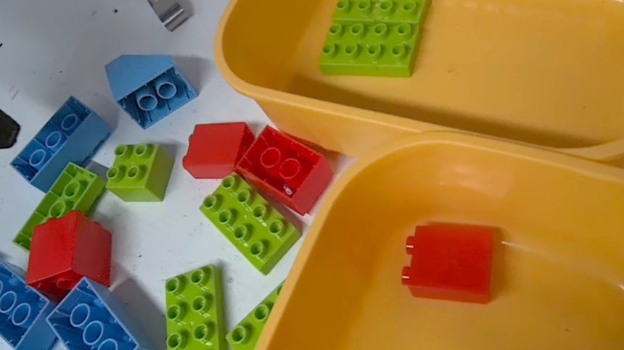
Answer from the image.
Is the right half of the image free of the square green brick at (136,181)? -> yes
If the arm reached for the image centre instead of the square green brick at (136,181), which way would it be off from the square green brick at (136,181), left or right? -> right
